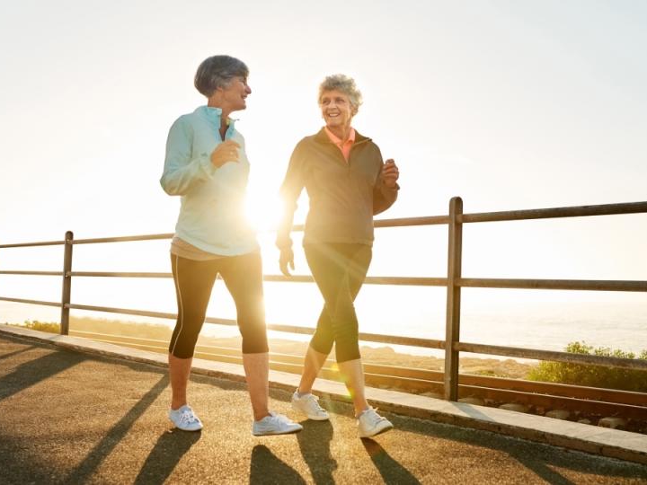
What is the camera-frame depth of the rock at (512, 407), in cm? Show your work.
Opposite edges: (499, 405), (528, 410)
True size across the view ~ 24.6 cm
Apparent size = sqrt((528 - 499)**2 + (410 - 405)**2) = 29 px
Focal length ~ 660 px
Depth = focal length * true size / apparent size = 660 * 24.6 / 29 = 559.9 cm
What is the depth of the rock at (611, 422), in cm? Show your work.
Opposite edges: (597, 421), (625, 424)
True size across the view ~ 20.4 cm
Apparent size = sqrt((625 - 597)**2 + (424 - 421)**2) = 28 px
Depth = focal length * true size / apparent size = 660 * 20.4 / 28 = 480.9 cm
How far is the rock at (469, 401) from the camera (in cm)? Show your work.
Opposite edges: (458, 399), (484, 403)
True size across the view ~ 21.6 cm
Apparent size = sqrt((484 - 458)**2 + (403 - 399)**2) = 26 px
Depth = focal length * true size / apparent size = 660 * 21.6 / 26 = 548.3 cm
